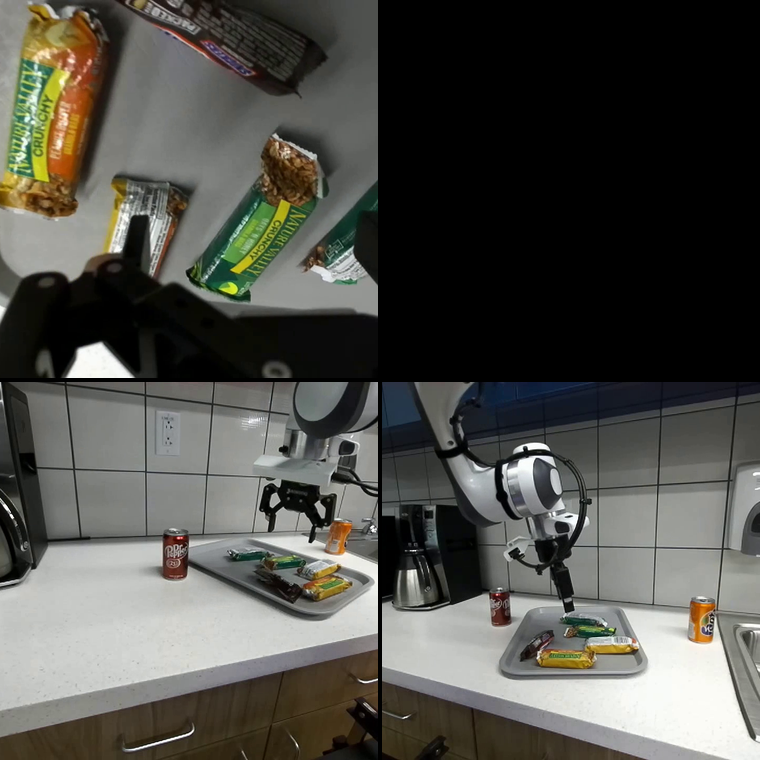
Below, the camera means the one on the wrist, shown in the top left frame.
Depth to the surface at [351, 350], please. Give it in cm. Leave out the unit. 8.3
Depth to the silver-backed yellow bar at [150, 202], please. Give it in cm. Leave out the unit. 24.8
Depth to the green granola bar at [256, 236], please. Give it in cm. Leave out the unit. 26.5
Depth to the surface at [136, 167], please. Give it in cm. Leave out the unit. 25.4
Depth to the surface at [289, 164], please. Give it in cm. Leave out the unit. 25.0
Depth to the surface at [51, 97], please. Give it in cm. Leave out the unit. 19.8
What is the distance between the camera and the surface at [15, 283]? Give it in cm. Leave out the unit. 29.2
